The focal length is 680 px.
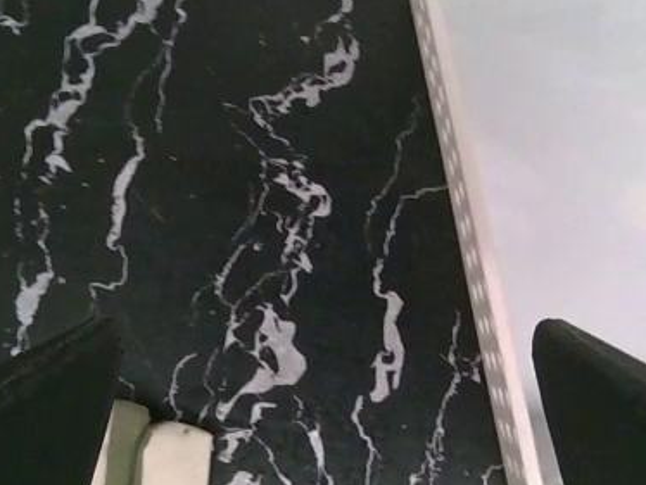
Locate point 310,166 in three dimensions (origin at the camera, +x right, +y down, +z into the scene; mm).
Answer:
(-6, -38, 339)

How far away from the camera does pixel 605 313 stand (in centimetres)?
32.0

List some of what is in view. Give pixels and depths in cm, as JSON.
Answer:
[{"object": "black marble table", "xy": [223, 88], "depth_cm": 34.8}]

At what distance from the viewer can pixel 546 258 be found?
32.5cm

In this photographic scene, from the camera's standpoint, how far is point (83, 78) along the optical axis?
1.155ft

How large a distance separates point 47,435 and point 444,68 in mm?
200

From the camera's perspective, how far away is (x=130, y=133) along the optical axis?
346mm

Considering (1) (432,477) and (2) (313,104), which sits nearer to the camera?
(1) (432,477)

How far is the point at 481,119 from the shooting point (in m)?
0.337

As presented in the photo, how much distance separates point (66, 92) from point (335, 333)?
187mm

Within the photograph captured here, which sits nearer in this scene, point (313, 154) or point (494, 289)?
point (494, 289)

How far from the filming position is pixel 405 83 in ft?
1.128

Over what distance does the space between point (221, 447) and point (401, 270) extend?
0.120 m

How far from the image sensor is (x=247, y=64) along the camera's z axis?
1.146 feet

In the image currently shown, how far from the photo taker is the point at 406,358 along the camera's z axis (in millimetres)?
322

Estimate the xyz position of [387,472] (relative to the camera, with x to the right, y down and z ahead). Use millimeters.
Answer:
(30, 107, 314)

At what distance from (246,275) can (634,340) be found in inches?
7.41

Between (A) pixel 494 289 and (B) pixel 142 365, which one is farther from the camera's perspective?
(B) pixel 142 365
